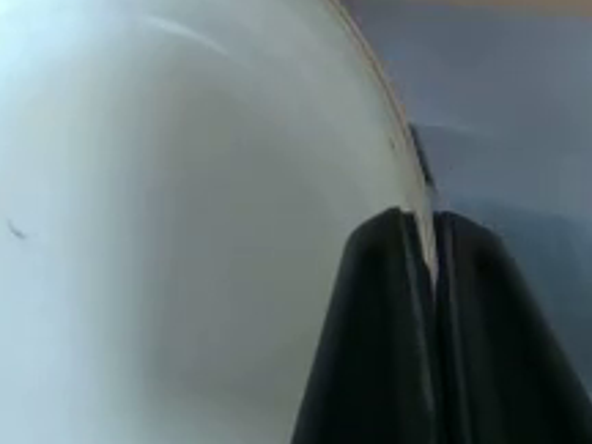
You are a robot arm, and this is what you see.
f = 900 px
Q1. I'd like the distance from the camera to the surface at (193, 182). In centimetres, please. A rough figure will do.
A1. 16 centimetres

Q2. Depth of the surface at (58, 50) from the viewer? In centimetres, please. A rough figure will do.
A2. 17 centimetres

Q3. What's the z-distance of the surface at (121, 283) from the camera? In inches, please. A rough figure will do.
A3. 7 inches

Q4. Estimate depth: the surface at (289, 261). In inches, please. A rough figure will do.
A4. 6 inches

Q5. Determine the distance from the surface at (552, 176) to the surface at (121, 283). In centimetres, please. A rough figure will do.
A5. 71 centimetres

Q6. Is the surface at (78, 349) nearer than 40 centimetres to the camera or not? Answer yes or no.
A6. Yes

